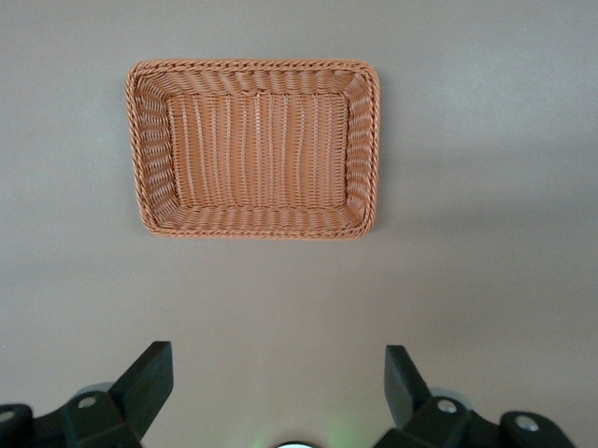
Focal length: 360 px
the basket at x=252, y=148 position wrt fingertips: Left: 66 millimetres, up: 149 millimetres and forward: 408 millimetres
